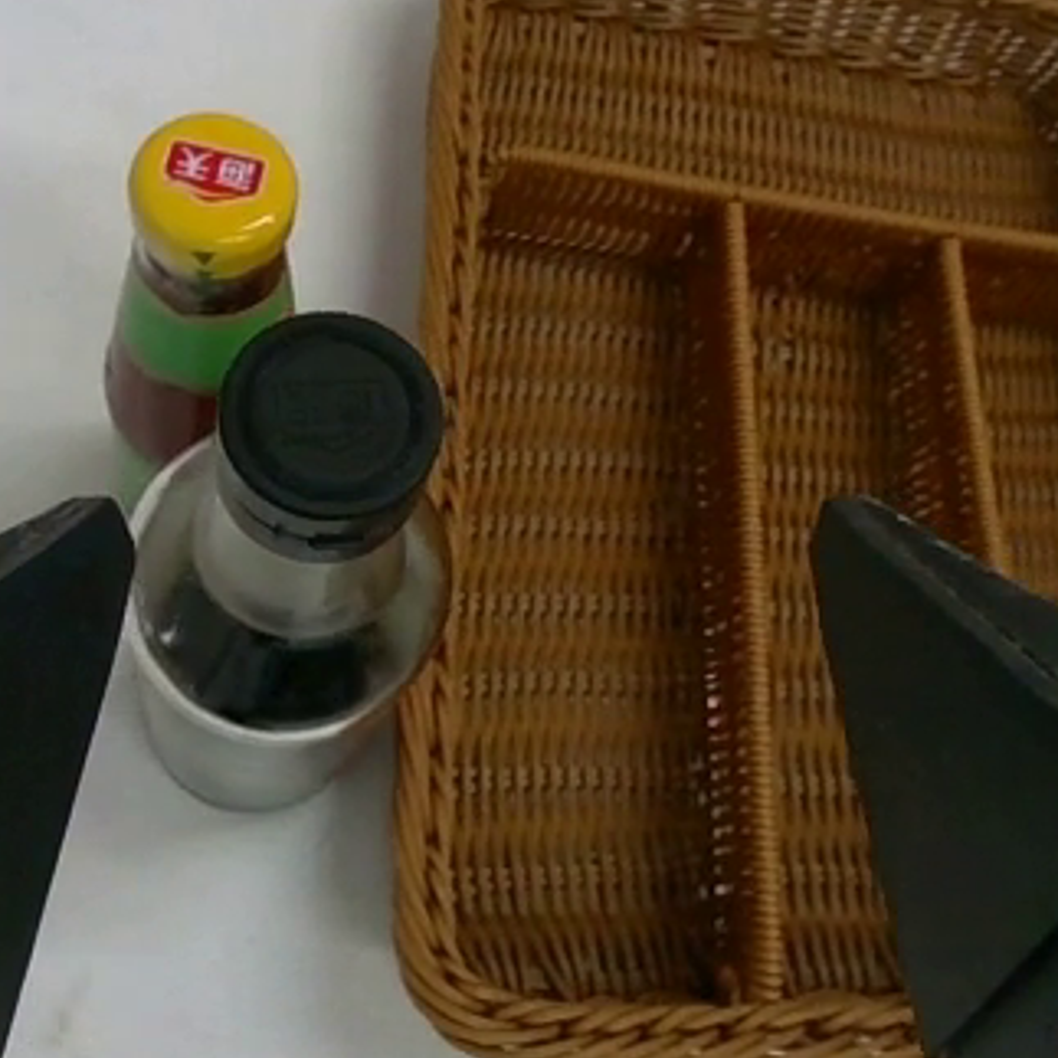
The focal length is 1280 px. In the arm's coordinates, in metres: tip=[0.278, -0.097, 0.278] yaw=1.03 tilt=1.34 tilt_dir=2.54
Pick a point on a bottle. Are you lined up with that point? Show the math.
Bottle: pixel (286, 597)
Going straight down, the gripper lands at: (348, 708)
Offset right in the picture ≈ -0.016 m
Offset up in the picture ≈ 0.008 m
Picture right, in the arm's axes = (cos(yaw), sin(yaw)) = (cos(1.03), sin(1.03)) = (0.515, 0.857)
Picture up, in the arm's axes = (-sin(yaw), cos(yaw)) = (-0.857, 0.515)
Move = offset right * picture right + offset up * picture up = -0.016 * (0.515, 0.857) + 0.008 * (-0.857, 0.515) = (-0.015, -0.010) m
New position = tip + move = (0.278, -0.097) + (-0.015, -0.010) = (0.263, -0.107) m
Length of the move = sqrt((-0.015)^2 + (-0.010)^2) = 0.018 m
Lined up (within 0.02 m)? 0.018 < 0.02, so yes
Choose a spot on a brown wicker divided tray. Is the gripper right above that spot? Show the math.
Brown wicker divided tray: pixel (810, 214)
Going straight down, the gripper lands at: (348, 708)
Offset right in the picture ≈ 0.165 m
Offset up in the picture ≈ 0.199 m
Picture right, in the arm's axes = (cos(yaw), sin(yaw)) = (cos(1.03), sin(1.03)) = (0.515, 0.857)
Picture up, in the arm's axes = (-sin(yaw), cos(yaw)) = (-0.857, 0.515)
Move = offset right * picture right + offset up * picture up = 0.165 * (0.515, 0.857) + 0.199 * (-0.857, 0.515) = (-0.086, 0.244) m
New position = tip + move = (0.278, -0.097) + (-0.086, 0.244) = (0.192, 0.147) m
Length of the move = sqrt((-0.086)^2 + 0.244^2) = 0.259 m
Lined up (within 0.02 m)? 0.259 >= 0.02, so no
